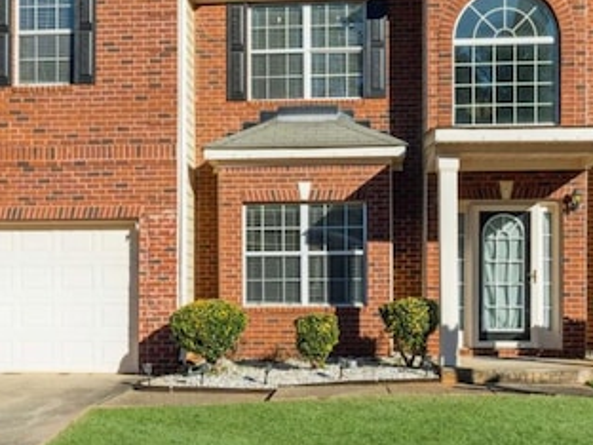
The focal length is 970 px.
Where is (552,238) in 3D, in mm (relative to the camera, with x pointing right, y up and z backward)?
(3664, -227, -13921)

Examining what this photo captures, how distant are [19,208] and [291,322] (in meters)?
4.05

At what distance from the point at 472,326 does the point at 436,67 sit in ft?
12.2

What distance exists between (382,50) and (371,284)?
3427 millimetres

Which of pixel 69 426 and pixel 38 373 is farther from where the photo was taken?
pixel 38 373

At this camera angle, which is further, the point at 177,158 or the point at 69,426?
the point at 177,158

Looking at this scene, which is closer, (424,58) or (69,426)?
(69,426)

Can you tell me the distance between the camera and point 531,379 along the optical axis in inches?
454

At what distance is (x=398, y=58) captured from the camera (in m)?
14.1

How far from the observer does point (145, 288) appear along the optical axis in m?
13.0

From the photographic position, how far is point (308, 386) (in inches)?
439

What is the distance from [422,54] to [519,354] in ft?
14.7

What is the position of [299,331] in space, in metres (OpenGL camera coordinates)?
(0.04, -1.41, -12.60)

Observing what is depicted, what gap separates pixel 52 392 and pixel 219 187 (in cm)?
372

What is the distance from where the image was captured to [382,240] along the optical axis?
1342 centimetres

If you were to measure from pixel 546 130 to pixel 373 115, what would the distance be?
3.01 meters

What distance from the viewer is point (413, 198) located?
13784 millimetres

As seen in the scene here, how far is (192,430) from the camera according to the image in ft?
28.8

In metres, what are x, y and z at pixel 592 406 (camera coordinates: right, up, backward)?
(2.95, -1.82, -9.78)

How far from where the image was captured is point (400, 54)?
14105 mm

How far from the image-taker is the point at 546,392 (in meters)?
10.8
